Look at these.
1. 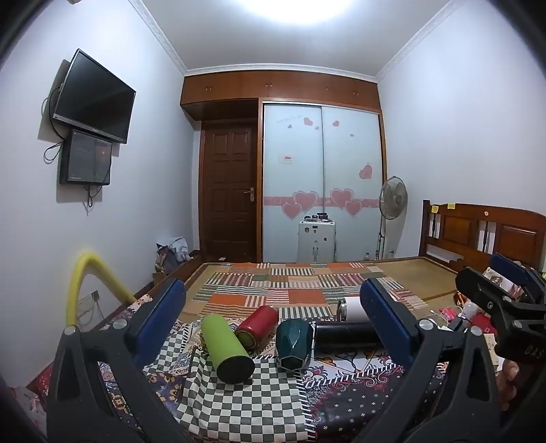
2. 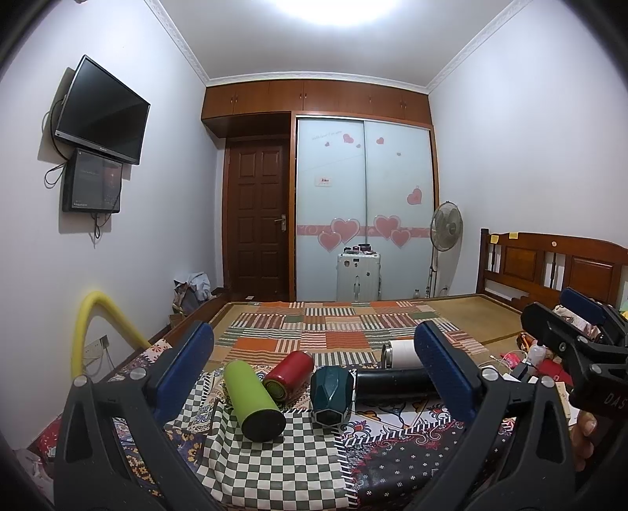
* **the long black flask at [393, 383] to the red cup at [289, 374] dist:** 17.9 centimetres
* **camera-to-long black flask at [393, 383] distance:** 33.8 centimetres
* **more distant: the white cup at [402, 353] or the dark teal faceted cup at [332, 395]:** the white cup
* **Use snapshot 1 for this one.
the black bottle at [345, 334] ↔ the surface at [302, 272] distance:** 106.0 centimetres
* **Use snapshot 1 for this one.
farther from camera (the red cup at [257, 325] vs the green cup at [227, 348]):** the red cup
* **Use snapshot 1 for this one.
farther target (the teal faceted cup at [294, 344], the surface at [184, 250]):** the surface at [184, 250]
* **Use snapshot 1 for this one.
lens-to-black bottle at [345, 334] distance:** 33.8 centimetres
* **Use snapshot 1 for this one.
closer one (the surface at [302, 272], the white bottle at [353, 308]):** the white bottle at [353, 308]
